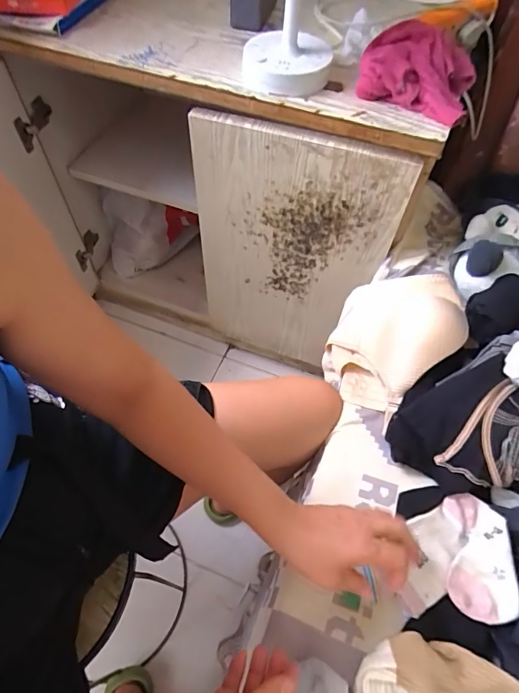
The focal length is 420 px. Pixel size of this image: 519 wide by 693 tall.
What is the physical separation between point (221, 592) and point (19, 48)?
1049mm

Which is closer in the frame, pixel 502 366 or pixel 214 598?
pixel 502 366

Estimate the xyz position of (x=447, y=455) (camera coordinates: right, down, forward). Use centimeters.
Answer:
(23.1, 13.6, 52.8)

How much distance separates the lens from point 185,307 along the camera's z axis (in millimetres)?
1119

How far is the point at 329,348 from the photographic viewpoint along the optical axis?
0.67 meters

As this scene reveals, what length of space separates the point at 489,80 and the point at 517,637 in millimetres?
793

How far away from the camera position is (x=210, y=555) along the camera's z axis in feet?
2.88

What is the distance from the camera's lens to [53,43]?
0.64 meters

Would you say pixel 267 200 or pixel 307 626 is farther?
pixel 267 200

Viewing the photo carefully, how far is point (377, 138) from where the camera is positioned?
58.0 centimetres

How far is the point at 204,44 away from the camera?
66.7cm

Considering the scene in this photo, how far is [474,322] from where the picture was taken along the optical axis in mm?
591

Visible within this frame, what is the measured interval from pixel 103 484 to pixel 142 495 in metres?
0.07

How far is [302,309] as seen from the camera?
2.989ft

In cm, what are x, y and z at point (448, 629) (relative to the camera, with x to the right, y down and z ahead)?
(19.8, 29.8, 44.6)

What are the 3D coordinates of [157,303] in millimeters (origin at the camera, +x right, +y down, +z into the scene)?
(-285, -117, 1145)

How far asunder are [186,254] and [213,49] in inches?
21.80

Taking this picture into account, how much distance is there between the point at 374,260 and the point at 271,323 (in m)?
0.32

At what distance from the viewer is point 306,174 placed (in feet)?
2.17

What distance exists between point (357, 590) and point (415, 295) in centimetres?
39.2

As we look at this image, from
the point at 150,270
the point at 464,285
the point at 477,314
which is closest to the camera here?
the point at 477,314

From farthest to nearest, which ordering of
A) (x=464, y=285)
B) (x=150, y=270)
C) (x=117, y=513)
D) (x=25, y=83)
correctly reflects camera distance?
(x=150, y=270) → (x=25, y=83) → (x=464, y=285) → (x=117, y=513)

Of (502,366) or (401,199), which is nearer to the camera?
(502,366)
